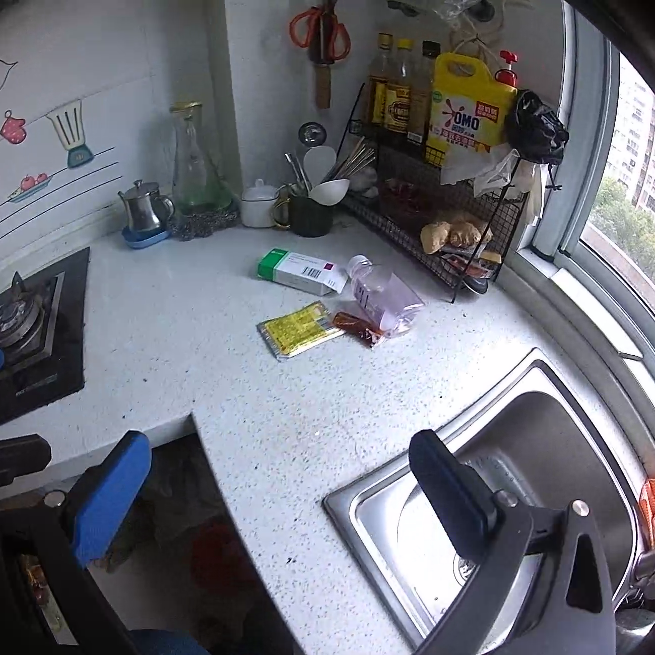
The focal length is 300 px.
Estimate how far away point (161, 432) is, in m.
0.328
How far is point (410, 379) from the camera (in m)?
0.341
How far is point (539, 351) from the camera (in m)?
0.350
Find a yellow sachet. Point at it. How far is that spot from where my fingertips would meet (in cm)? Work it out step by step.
Where the fingertips would meet: pixel (284, 429), depth ≈ 12.9 cm
Yellow sachet: pixel (298, 329), depth ≈ 39.1 cm
Ahead = object depth − fingertip depth = 39.1 − 12.9 = 26.2 cm
Right of the fingertips ≈ 2.0 cm
Down from the fingertips ≈ -5.8 cm
Distance = √(ahead² + right² + down²) = √(26.2² + 2.0² + (-5.8)²) = 26.9 cm
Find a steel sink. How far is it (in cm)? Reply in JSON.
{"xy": [531, 464], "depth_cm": 25.7}
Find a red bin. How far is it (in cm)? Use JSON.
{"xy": [222, 549], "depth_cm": 77.3}
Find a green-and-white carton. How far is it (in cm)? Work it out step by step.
Location: (302, 271)
Edges: (259, 260), (345, 284)
Apparent size = √((345 − 259)² + (284 − 260)²) = 89 px
Real size ≈ 13.5 cm
Distance from the camera = focal length × real size / apparent size = 300 × 13.5 / 89 = 45.5 cm
